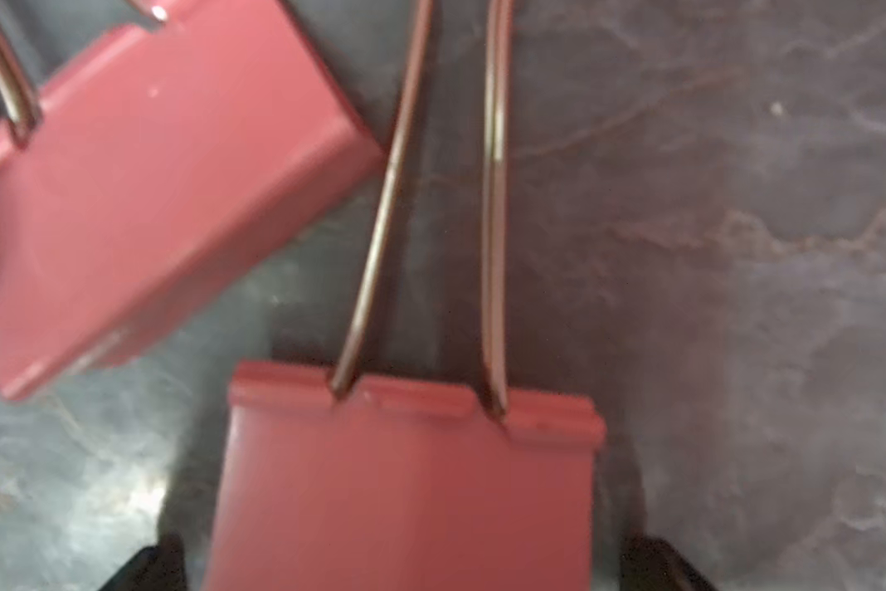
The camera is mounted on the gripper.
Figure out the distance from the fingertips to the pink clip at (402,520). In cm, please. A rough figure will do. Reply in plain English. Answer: The gap between the jaw tips and the pink clip at (402,520) is about 3 cm.
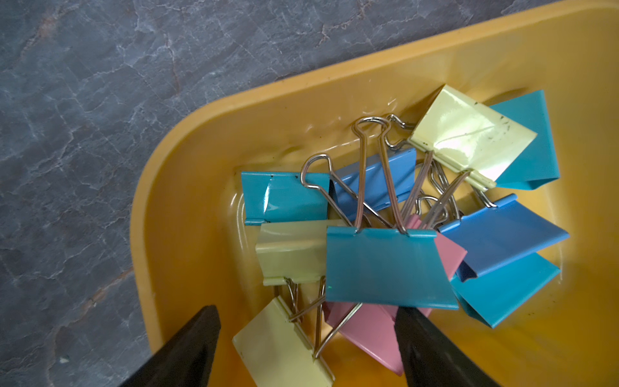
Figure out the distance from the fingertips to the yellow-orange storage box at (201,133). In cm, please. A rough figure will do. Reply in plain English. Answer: The gap between the jaw tips and the yellow-orange storage box at (201,133) is about 9 cm.
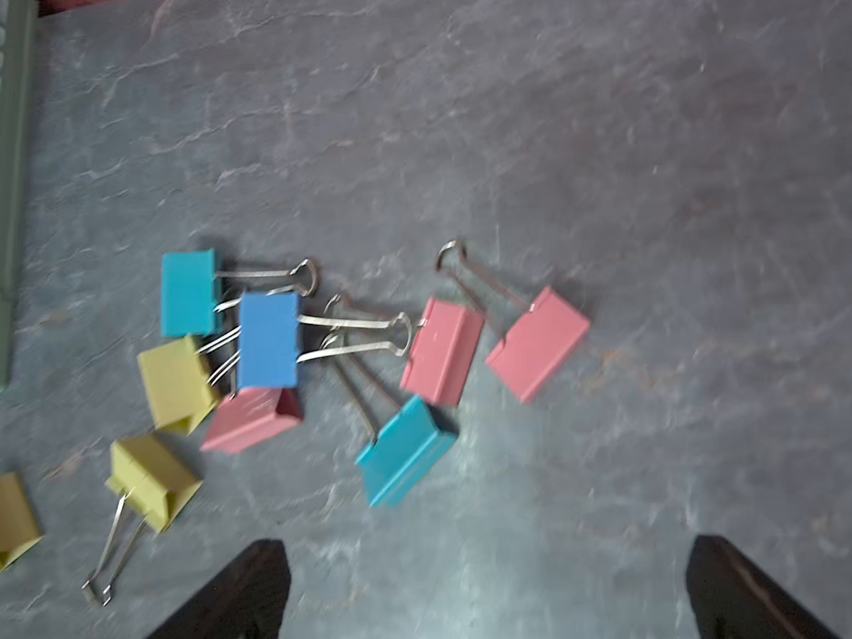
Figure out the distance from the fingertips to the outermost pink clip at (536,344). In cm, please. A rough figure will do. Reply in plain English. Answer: The gap between the jaw tips and the outermost pink clip at (536,344) is about 15 cm.
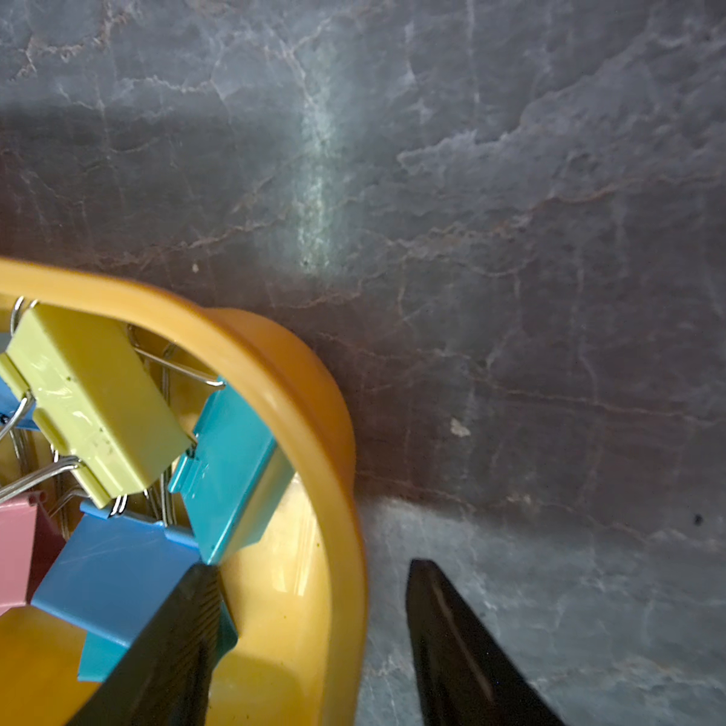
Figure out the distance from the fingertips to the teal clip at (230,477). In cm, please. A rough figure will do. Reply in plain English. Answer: The gap between the jaw tips and the teal clip at (230,477) is about 4 cm.
